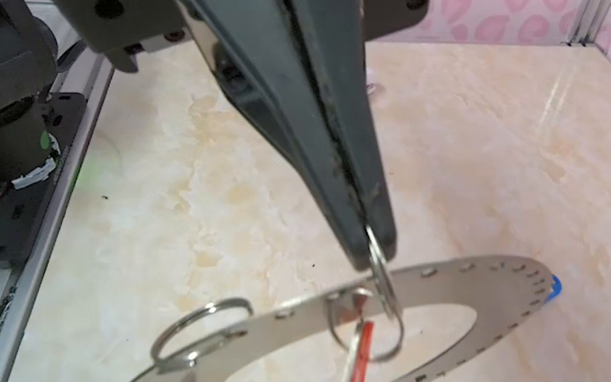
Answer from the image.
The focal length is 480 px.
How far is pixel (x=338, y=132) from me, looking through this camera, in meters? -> About 0.093 meters from the camera.
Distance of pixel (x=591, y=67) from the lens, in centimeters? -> Roughly 65.8 centimeters.
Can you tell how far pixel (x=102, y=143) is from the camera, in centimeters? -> It's 51.5 centimeters away.
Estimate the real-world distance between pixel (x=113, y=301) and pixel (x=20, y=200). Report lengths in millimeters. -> I'd say 126 millimeters.
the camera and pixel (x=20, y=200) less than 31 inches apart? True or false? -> True.
